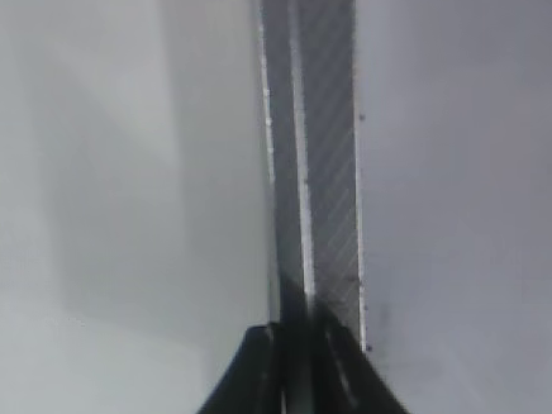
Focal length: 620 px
Estimate how far point 90,290 lies from point 93,256 in the physical scene. Give it in cm.
Answer: 0.8 cm
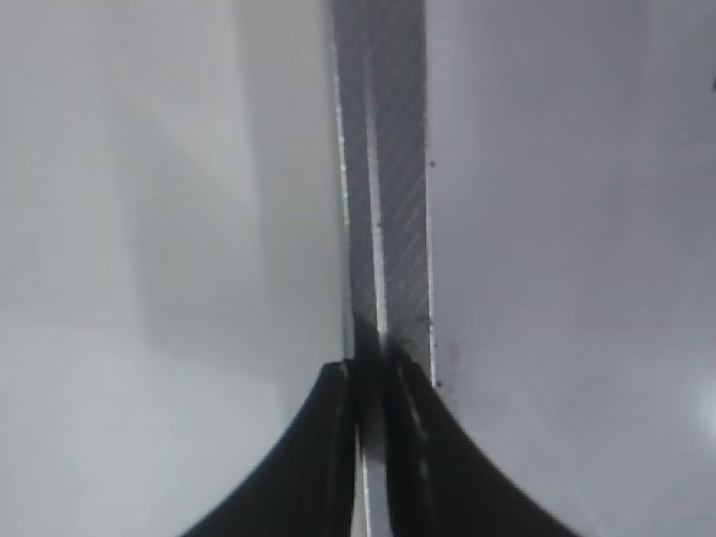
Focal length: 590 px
Estimate how far point 161,56 lies from point 45,295 in the physical scene. Give it in cm.
Answer: 6.2 cm
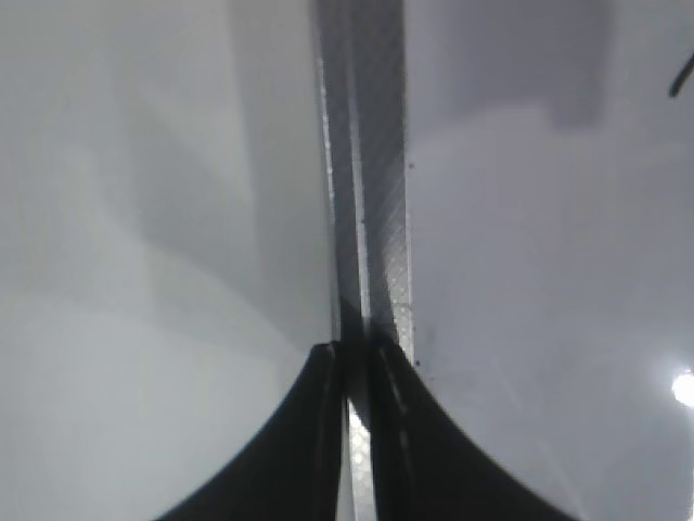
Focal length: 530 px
Estimate how far point 445,316 lies from point 455,203 in the physical scene. Give it in cm.
Answer: 3.1 cm
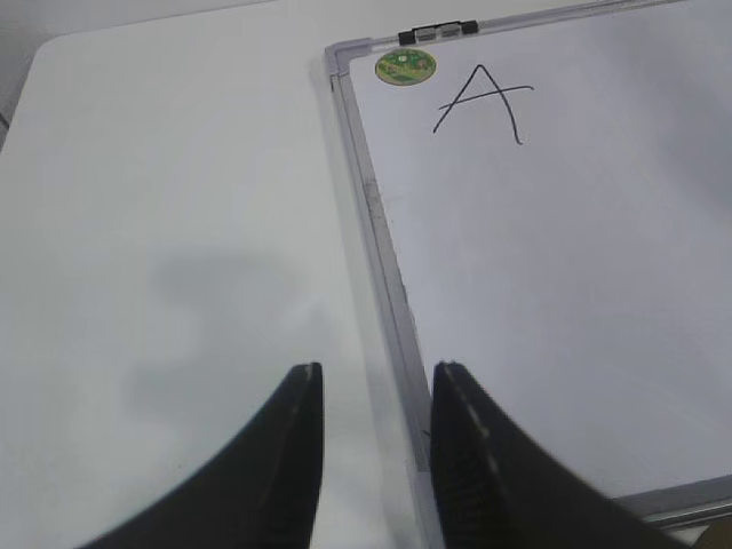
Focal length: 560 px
Estimate how far point 53,340 lies from point 436,237 in the physical scene. Give it in cm.
Answer: 27.3 cm
